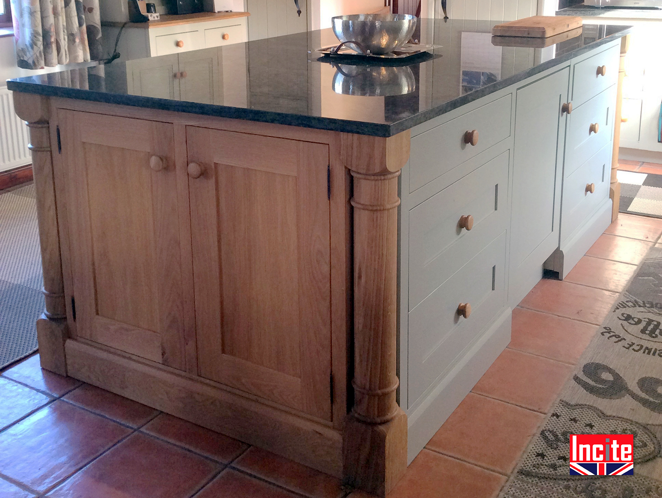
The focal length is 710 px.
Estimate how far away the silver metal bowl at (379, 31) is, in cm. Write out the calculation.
Edge pixels: (332, 28), (415, 26)
True span ≈ 24.2 cm
Apparent span = √((415 − 332)² + (28 − 26)²) = 83 px
Distance = focal length × true span ÷ apparent span = 710 × 24.2 ÷ 83 = 207.0 cm
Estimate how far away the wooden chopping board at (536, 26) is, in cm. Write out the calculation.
Edge pixels: (493, 26), (581, 26)
True span ≈ 30.9 cm
Apparent span = 581 − 493 = 88 px
Distance = focal length × true span ÷ apparent span = 710 × 30.9 ÷ 88 = 249.3 cm
